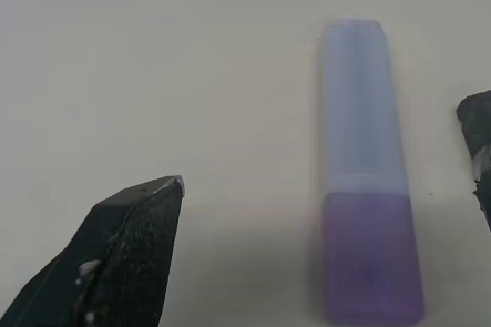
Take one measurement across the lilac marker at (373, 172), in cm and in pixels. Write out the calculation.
Actual size ≈ 2.7 cm
Opposite edges: (324, 174), (405, 172)
Size in pixels = sqrt((405 - 324)^2 + (174 - 172)^2) = 81 px
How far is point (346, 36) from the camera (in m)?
0.183
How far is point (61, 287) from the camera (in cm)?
6.0
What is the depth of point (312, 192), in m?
0.150
